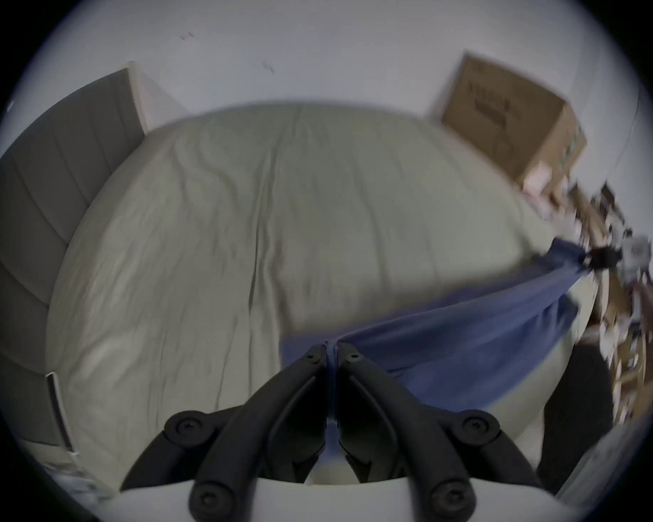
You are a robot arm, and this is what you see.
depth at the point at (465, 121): 69.3 centimetres
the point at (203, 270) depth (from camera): 23.0 centimetres
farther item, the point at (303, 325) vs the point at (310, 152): the point at (310, 152)
